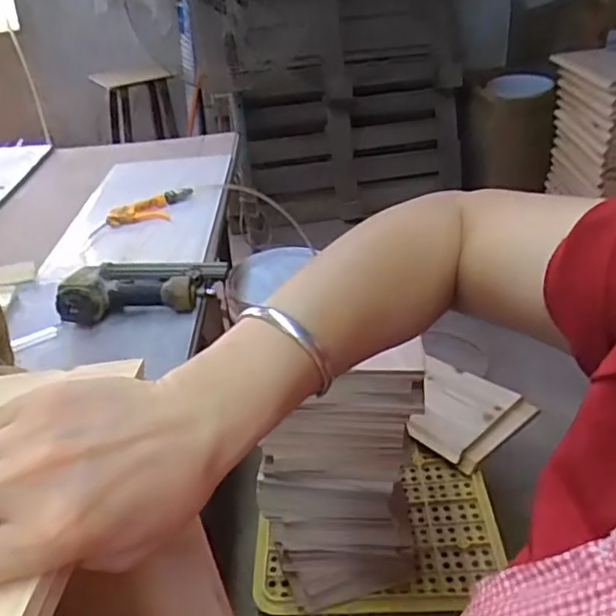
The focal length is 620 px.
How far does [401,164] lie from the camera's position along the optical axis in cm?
274.6

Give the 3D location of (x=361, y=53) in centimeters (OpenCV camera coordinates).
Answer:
(23.2, -109.1, 265.1)

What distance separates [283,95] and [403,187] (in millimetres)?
676

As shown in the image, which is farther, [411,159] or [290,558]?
[411,159]

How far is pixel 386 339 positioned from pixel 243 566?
3.385 ft

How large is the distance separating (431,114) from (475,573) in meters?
2.16

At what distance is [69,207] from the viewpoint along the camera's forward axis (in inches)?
59.58

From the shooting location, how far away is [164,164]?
4.828 ft

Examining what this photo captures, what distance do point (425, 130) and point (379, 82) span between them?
1.036ft

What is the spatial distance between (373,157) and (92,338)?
1998 millimetres

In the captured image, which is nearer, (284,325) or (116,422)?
(116,422)

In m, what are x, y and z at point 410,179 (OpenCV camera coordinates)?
(0.464, -0.580, 2.791)

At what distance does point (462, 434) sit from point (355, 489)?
422mm

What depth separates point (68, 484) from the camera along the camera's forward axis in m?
0.26

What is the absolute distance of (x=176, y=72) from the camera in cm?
256.1

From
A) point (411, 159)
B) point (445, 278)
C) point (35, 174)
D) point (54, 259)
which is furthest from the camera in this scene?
point (411, 159)

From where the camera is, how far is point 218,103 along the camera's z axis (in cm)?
231.2

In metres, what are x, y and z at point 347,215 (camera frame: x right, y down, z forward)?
(0.168, -0.394, 2.632)

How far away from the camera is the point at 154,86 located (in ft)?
8.48

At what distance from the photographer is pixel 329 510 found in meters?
0.83

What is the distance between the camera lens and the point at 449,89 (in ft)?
8.53

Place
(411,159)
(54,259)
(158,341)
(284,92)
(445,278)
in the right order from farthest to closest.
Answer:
(411,159)
(284,92)
(54,259)
(158,341)
(445,278)
